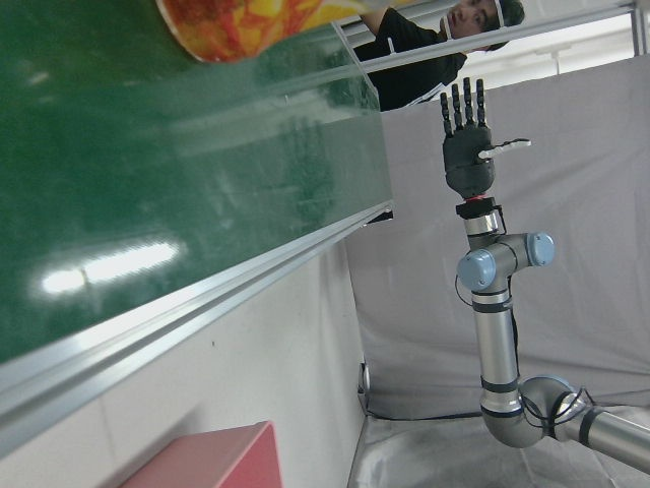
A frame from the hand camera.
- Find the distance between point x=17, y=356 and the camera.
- ~10.2 centimeters
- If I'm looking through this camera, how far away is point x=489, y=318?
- ~97.6 centimeters
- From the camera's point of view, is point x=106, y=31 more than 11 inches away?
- No
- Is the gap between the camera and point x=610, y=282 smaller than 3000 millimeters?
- Yes
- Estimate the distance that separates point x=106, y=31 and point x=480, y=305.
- ~94.1 centimeters
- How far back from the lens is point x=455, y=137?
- ~105.5 centimeters
